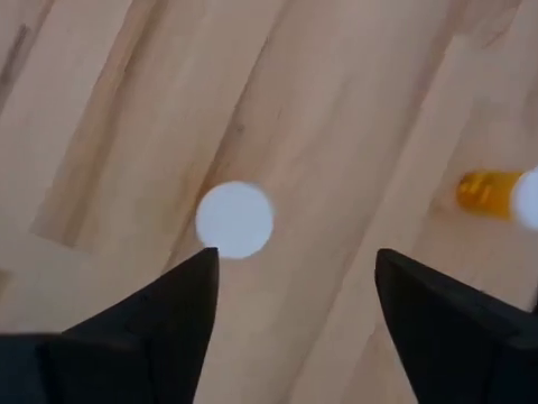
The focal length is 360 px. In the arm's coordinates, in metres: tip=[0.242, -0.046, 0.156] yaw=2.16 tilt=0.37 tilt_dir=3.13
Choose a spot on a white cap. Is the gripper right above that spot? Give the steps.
White cap: pixel (234, 214)
Spot straight below the gripper: (249, 231)
Offset right in the image ~ -0.009 m
Offset up in the image ~ 0.011 m
Image right, in the arm's axes = (cos(yaw), sin(yaw)) = (cos(2.16), sin(2.16)) = (-0.556, 0.831)
Image up, in the arm's axes = (-sin(yaw), cos(yaw)) = (-0.831, -0.556)
Move = offset right * image right + offset up * image up = -0.009 * (-0.556, 0.831) + 0.011 * (-0.831, -0.556) = (-0.004, -0.014) m
Goal = tip + move = (0.242, -0.046) + (-0.004, -0.014) = (0.238, -0.060) m
Length of the move = sqrt((-0.004)**2 + (-0.014)**2) = 0.015 m
Lined up (within 0.02 m)? 0.015 < 0.02, so yes
